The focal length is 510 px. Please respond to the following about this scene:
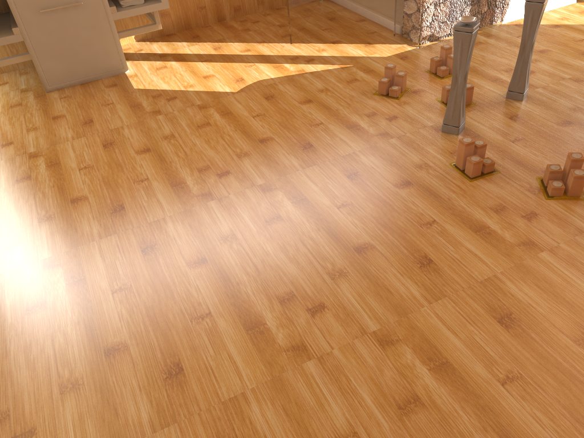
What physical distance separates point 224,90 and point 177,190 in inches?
35.2

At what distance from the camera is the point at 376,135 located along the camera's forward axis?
2.24 meters

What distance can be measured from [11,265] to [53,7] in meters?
1.60

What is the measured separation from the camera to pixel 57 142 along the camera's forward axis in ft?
8.02

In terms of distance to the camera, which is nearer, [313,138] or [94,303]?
[94,303]

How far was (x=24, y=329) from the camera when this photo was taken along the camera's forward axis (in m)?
1.55

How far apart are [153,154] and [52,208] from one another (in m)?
0.49

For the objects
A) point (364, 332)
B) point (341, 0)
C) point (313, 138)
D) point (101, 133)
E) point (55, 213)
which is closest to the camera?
point (364, 332)

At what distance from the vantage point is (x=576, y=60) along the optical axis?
2.64 m

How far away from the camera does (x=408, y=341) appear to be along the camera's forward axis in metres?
1.39

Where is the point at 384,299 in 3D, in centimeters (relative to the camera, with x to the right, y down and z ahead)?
(28, 24, 152)

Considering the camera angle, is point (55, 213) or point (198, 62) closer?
point (55, 213)

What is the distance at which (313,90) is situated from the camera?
264cm

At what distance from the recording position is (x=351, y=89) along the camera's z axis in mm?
2611

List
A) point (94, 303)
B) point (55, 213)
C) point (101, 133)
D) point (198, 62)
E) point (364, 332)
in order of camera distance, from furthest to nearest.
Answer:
point (198, 62) > point (101, 133) > point (55, 213) > point (94, 303) > point (364, 332)

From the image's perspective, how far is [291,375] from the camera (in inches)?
52.9

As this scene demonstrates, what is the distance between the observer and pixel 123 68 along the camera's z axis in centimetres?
302

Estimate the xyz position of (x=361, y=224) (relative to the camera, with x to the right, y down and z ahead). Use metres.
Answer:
(0.25, 0.02, 1.79)

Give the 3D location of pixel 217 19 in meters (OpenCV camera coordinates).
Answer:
(-0.53, -1.42, 3.60)

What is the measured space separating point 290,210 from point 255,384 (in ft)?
2.38

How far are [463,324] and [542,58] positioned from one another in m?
1.92

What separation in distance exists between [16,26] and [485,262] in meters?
2.61

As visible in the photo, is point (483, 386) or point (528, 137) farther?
point (528, 137)
